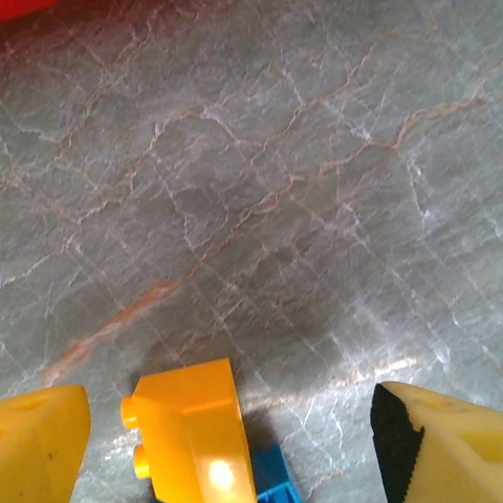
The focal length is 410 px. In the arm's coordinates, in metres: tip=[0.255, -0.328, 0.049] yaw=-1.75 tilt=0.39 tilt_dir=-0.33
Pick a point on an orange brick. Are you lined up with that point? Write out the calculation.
Orange brick: pixel (187, 430)
Where the gripper would land: (221, 387)
Offset right in the picture: about -0.008 m
Offset up in the picture: about -0.010 m
Picture right, in the arm's axes = (cos(yaw), sin(yaw)) = (cos(-1.75), sin(-1.75)) = (-0.178, -0.984)
Picture up, in the arm's axes = (-sin(yaw), cos(yaw)) = (0.984, -0.178)
Move = offset right * picture right + offset up * picture up = -0.008 * (-0.178, -0.984) + (-0.010) * (0.984, -0.178) = (-0.008, 0.010) m
Target = tip + move = (0.255, -0.328) + (-0.008, 0.010) = (0.247, -0.318) m
Distance to move = sqrt((-0.008)^2 + 0.010^2) = 0.013 m
Lined up (within 0.02 m)? 0.013 < 0.02, so yes
